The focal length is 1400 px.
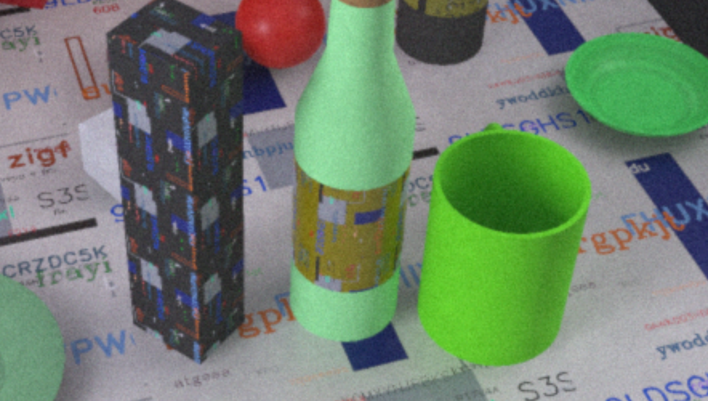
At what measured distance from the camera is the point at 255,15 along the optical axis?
2.952ft

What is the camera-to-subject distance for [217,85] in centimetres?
63.7

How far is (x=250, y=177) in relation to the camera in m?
0.859

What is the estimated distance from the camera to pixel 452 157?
0.743 m

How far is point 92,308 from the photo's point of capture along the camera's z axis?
77.7cm

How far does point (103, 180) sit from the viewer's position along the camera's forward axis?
0.840m

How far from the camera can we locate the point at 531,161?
2.489 feet

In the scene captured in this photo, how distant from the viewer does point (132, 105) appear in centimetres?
64.9
